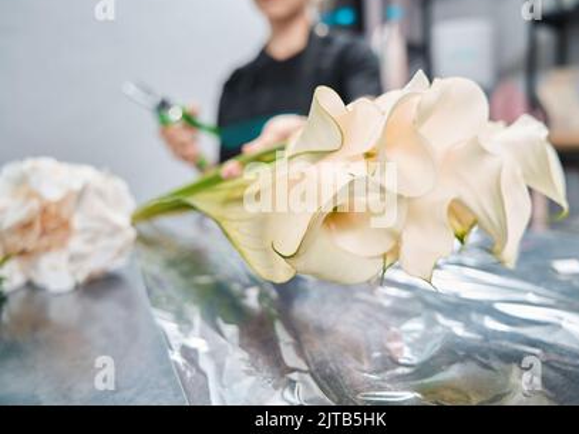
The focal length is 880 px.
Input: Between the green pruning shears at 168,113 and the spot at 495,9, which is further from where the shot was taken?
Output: The spot at 495,9.
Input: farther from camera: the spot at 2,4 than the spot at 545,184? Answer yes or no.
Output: Yes.
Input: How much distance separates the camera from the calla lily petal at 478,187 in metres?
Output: 0.81 m.
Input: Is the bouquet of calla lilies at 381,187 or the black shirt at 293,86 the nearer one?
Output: The bouquet of calla lilies.
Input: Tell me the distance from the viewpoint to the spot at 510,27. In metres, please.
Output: 2.54 m.
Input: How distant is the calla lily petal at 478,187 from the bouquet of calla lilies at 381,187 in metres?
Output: 0.10 m.
